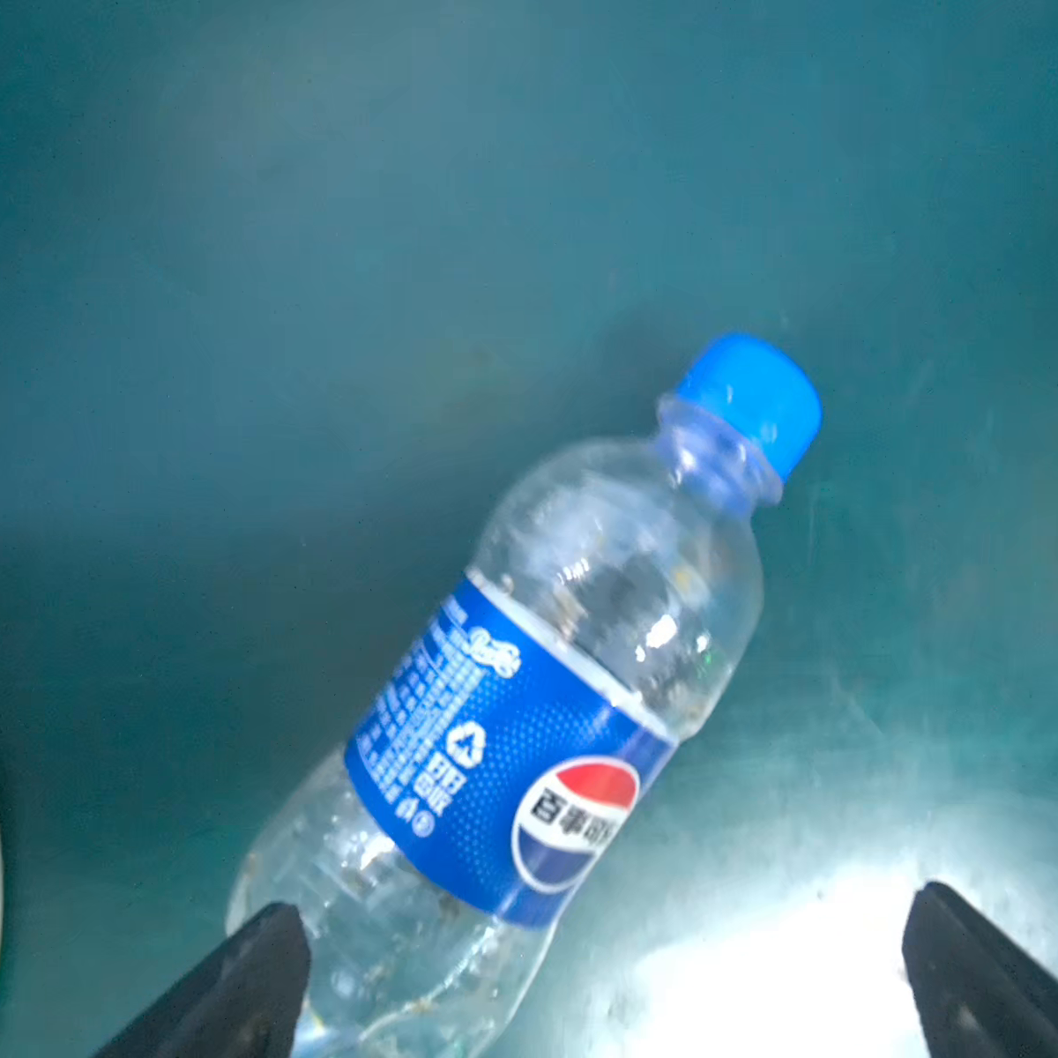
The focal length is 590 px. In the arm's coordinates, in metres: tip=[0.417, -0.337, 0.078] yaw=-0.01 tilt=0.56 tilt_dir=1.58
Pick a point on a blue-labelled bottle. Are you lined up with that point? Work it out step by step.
Blue-labelled bottle: pixel (435, 843)
Where the gripper would land: (599, 879)
Offset right in the picture: about -0.028 m
Offset up in the picture: about 0.008 m
Picture right, in the arm's axes = (cos(yaw), sin(yaw)) = (cos(-0.01), sin(-0.01)) = (1.000, -0.010)
Picture up, in the arm's axes = (-sin(yaw), cos(yaw)) = (0.010, 1.000)
Move = offset right * picture right + offset up * picture up = -0.028 * (1.000, -0.010) + 0.008 * (0.010, 1.000) = (-0.028, 0.008) m
New position = tip + move = (0.417, -0.337) + (-0.028, 0.008) = (0.389, -0.329) m
Distance to move = sqrt((-0.028)^2 + 0.008^2) = 0.029 m
Lined up (within 0.02 m)? 0.029 >= 0.02, so no
